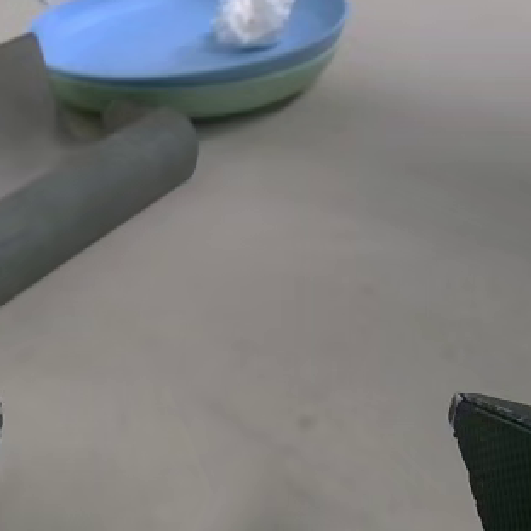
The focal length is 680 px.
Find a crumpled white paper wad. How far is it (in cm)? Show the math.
Position in the image: (254, 5)
Endpoints: (218, 3), (288, 17)
Size in the image = √((288 − 218)² + (17 − 3)²) = 71 px
Actual size ≈ 4.1 cm
Depth = focal length × actual size / size in the image = 680 × 4.1 / 71 = 39.3 cm
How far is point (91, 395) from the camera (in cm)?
20.6
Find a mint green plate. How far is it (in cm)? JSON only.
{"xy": [201, 97], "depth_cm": 33.8}
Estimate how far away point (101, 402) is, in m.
0.20
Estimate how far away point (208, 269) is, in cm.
25.2
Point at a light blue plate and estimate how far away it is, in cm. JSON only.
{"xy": [188, 36], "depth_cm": 42.5}
